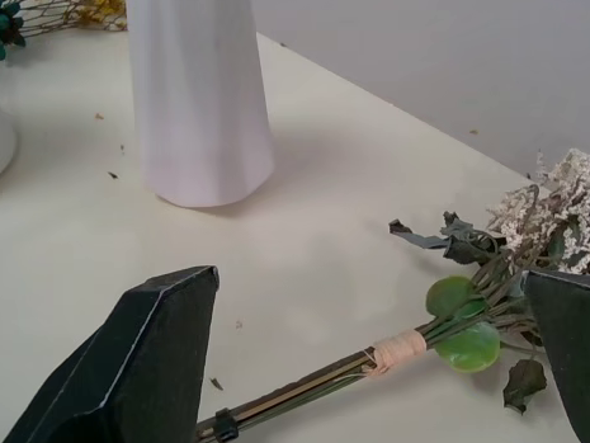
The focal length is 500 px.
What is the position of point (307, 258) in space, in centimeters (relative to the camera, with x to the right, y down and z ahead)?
(0.7, 2.0, 27.0)

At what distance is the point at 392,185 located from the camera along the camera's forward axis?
1.036ft

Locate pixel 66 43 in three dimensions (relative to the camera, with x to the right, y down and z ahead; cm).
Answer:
(-17.3, -13.5, 39.5)

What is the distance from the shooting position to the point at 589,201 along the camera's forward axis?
0.183 m

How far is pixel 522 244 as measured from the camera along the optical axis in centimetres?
19.8

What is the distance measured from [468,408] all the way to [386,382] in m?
0.038

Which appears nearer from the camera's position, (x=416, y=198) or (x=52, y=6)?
(x=416, y=198)

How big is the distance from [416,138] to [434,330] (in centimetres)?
18.0

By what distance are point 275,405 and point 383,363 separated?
48 mm

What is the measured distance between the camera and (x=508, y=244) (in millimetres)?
204

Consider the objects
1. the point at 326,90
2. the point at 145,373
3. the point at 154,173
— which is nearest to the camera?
the point at 145,373

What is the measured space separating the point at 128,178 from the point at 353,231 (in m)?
0.135

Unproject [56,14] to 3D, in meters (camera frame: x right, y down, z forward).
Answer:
(-0.187, -0.162, 0.408)

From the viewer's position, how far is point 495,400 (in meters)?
0.219

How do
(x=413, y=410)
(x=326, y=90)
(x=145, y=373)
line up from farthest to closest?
1. (x=326, y=90)
2. (x=413, y=410)
3. (x=145, y=373)

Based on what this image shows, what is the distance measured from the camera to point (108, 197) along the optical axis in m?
0.290

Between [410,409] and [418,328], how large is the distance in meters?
0.035

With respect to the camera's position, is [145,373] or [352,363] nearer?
[145,373]

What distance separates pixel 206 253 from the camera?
267 mm

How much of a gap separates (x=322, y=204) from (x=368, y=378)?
0.370 feet

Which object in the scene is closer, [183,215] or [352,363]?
[352,363]

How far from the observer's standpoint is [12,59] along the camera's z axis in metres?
0.373

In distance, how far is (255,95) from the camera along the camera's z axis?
260 millimetres
